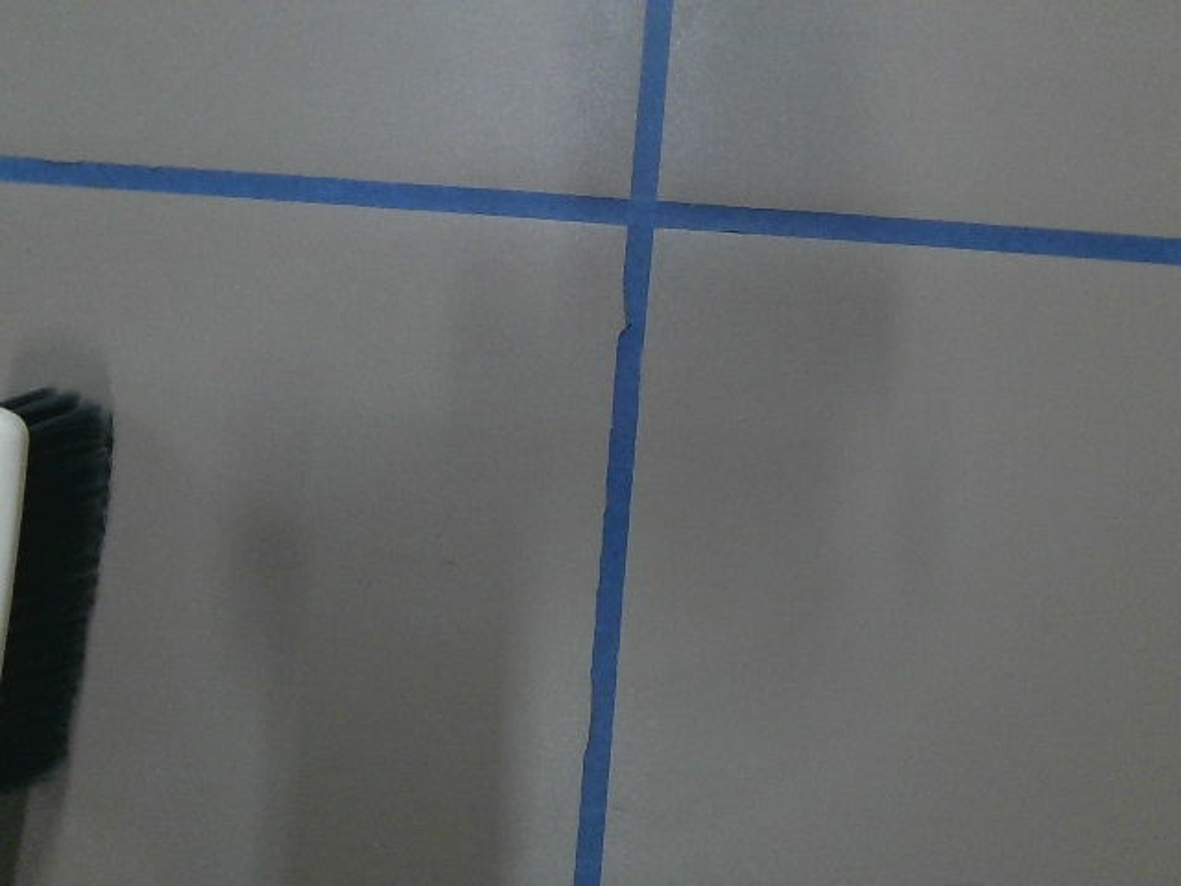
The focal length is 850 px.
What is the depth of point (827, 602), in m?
0.32
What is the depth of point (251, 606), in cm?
32.7
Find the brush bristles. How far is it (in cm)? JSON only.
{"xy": [47, 593], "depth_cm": 32.8}
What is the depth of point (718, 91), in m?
0.32
